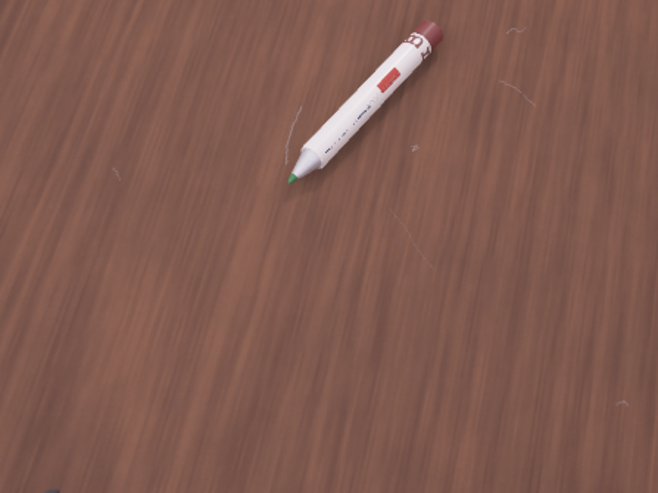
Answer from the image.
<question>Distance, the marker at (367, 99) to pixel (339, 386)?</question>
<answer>14.3cm</answer>
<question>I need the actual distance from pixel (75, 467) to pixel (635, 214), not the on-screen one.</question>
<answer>30.6cm</answer>
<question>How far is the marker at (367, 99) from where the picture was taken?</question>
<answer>43.4cm</answer>
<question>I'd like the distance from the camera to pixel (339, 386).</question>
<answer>40.1cm</answer>
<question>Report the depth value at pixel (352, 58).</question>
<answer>45.6cm</answer>
